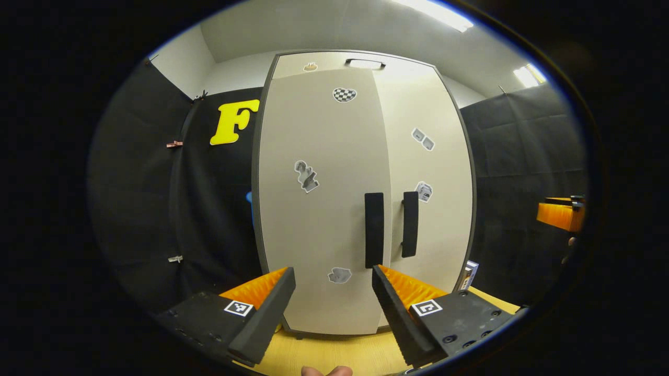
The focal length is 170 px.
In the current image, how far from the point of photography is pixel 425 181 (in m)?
0.314

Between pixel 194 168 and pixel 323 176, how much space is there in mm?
825

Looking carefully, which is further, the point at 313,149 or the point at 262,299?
the point at 313,149

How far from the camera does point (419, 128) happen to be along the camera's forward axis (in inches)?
12.67

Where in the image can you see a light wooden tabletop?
(334, 352)

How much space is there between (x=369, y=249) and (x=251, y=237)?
0.695 meters

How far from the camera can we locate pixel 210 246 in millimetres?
674

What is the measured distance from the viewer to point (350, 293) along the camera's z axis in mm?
282

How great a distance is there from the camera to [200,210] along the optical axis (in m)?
0.670

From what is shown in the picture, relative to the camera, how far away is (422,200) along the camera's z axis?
1.019 ft

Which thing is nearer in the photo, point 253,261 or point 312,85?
point 312,85

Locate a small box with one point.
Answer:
(469,274)

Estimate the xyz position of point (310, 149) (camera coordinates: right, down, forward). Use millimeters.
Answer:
(-43, -88, 305)

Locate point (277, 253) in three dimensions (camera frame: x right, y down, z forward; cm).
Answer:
(-11.2, 14.2, 30.0)

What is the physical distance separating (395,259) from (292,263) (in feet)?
0.685

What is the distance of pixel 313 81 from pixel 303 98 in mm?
71

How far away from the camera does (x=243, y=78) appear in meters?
0.770

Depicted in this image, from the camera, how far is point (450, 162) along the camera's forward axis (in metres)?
0.321

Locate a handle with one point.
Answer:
(366,60)
